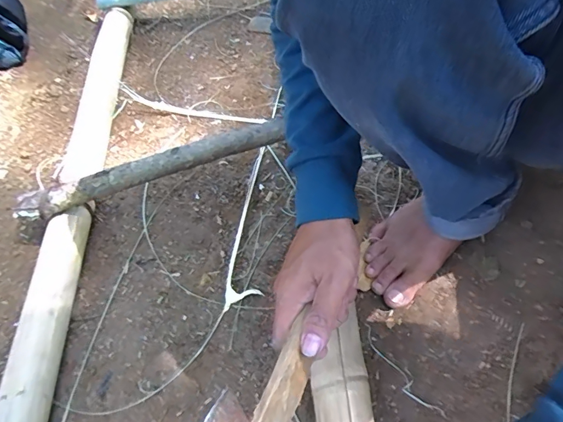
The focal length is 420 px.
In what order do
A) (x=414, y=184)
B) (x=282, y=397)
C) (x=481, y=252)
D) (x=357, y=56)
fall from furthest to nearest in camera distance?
1. (x=414, y=184)
2. (x=481, y=252)
3. (x=282, y=397)
4. (x=357, y=56)

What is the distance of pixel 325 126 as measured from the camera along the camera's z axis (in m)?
0.36

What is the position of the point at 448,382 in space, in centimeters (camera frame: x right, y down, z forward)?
(17.3, 17.8, 42.6)

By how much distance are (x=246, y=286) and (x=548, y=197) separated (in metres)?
0.41

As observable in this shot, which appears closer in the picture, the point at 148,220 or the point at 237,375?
the point at 237,375

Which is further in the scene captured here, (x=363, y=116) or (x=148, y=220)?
(x=148, y=220)

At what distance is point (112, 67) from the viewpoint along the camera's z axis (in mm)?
723

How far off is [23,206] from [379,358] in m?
0.46

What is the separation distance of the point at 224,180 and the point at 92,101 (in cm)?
26.3

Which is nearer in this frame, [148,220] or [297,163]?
[297,163]

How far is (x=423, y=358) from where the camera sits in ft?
1.45

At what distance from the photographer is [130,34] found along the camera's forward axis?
79.8 centimetres

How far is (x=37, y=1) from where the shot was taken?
2.852ft

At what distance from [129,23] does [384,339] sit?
0.73m

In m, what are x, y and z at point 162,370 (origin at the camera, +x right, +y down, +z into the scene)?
(-0.130, 0.176, 0.462)

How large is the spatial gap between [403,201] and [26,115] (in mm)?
622

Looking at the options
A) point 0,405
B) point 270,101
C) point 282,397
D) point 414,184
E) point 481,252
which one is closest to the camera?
point 282,397

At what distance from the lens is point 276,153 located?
620 millimetres

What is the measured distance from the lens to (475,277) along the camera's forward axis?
491 mm

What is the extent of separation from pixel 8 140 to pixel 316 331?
609 mm

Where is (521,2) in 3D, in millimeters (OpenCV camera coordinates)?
(104, -90, 177)

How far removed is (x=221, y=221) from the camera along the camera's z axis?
0.57 meters

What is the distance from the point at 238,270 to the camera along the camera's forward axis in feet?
1.71
